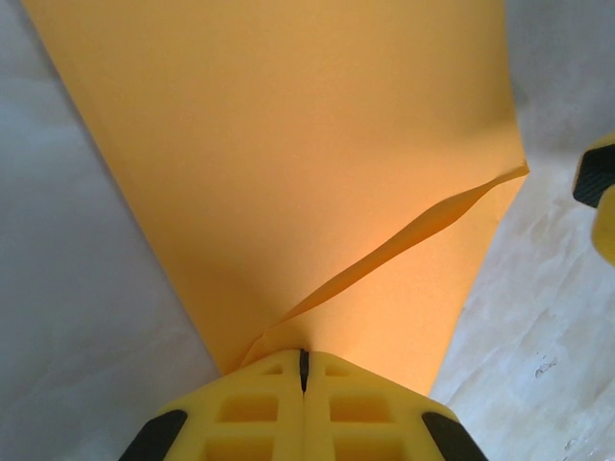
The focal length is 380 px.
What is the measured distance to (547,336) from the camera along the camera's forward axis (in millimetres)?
148

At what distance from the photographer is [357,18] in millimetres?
76

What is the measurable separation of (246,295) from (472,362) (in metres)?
0.09

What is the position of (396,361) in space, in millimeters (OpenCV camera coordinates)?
(28, 38, 111)

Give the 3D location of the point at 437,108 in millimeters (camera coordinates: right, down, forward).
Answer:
(33, -31, 92)

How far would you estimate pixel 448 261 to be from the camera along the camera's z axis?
10.9 cm

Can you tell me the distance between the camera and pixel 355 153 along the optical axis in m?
0.09

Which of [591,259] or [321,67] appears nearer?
[321,67]

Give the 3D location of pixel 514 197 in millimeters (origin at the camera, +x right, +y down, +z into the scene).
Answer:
(65, -11, 115)

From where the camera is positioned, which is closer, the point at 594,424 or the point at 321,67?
the point at 321,67

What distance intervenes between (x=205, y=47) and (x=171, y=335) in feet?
0.18

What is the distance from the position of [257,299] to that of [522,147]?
0.291ft

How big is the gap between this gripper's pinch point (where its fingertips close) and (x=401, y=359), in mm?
34

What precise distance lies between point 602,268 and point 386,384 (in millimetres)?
134

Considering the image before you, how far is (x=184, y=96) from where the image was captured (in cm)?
6.6

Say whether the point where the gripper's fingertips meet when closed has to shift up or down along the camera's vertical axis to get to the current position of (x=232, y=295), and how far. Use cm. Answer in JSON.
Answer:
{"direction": "up", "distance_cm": 2.1}

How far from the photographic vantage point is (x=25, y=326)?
6.5 cm

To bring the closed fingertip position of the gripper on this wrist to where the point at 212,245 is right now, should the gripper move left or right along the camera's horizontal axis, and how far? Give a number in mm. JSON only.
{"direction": "left", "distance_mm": 19}

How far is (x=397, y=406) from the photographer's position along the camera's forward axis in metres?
0.07

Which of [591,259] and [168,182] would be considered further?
[591,259]

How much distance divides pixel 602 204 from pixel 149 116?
0.09 m

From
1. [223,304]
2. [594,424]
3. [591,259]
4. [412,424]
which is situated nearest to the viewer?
[412,424]

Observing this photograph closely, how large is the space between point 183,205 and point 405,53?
0.06 metres

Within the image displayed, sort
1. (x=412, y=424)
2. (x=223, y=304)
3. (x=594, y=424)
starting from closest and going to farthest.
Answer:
(x=412, y=424) < (x=223, y=304) < (x=594, y=424)

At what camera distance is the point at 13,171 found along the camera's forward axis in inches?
2.29

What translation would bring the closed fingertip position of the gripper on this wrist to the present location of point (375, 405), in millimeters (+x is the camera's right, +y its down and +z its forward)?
(13, -2, -22)

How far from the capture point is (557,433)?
0.18 metres
